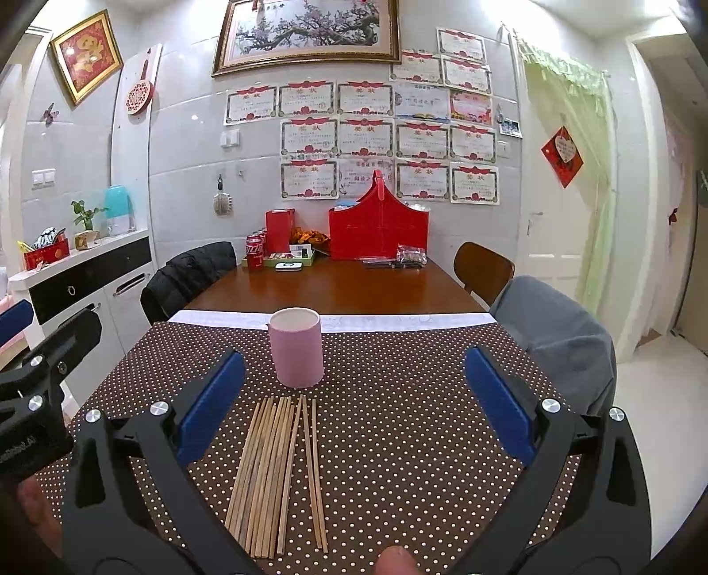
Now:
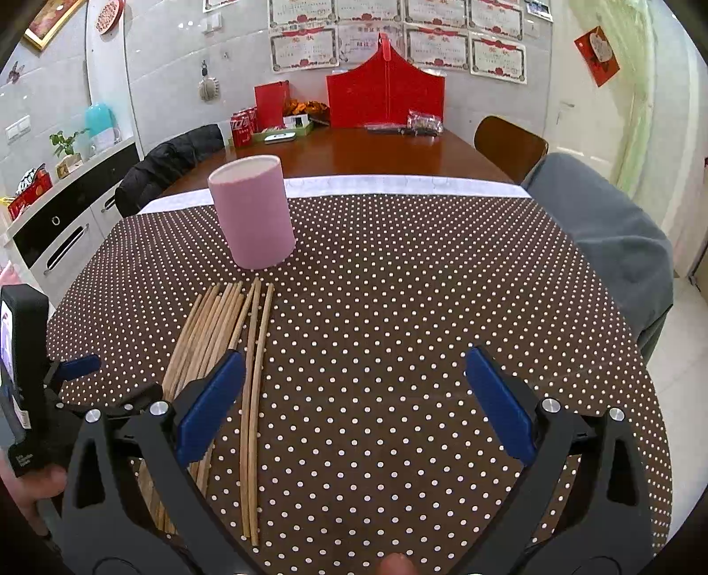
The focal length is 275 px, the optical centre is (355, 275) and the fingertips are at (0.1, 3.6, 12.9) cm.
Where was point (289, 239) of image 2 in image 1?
[321, 369]
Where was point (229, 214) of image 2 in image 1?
[283, 351]
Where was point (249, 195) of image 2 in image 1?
[300, 341]
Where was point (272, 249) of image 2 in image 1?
[309, 375]
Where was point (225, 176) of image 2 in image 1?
[282, 323]
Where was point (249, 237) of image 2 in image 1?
[296, 367]
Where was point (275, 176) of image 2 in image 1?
[318, 328]
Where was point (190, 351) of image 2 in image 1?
[261, 440]
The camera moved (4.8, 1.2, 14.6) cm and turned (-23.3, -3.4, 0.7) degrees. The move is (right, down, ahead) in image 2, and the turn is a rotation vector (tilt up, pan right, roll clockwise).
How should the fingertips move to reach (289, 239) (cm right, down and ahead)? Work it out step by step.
Match in image 1: (321, 369)
Lens distortion: small
Corrected for the turn = (321, 369) rotated by (23.3, 3.4, -0.7) degrees = (339, 254)
Parallax in x = 339 - 289 = 50 px
Pixels from centre = 339 - 355 = -16 px
Depth = (focal length × move right - pixels from centre × move ahead) / parallax = (275 × 4.8 - (-16) × 14.6) / 50 = (1320 - (-233.6)) / 50 = 1553.6 / 50 = 31.1 cm
Right of the camera ≈ -7.6 cm
Down from the camera ≈ -4.2 cm
Offset = (right, down, depth) - fingertips = (-7.6, -4.2, 31.1) - (0.1, 3.6, 12.9) = (-7.7, -7.8, 18.2) cm
Would the fingertips close on that exact spot? no
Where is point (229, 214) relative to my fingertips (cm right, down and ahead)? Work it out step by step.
Match in image 1: (283, 351)
Lens distortion: too large to triangulate
Depth ≈ 25.2 cm
Right of the camera ≈ -12.7 cm
Down from the camera ≈ -6.2 cm
Offset = (right, down, depth) - fingertips = (-12.7, -6.2, 25.2) - (0.1, 3.6, 12.9) = (-12.8, -9.8, 12.3) cm
Would the fingertips close on that exact spot? no
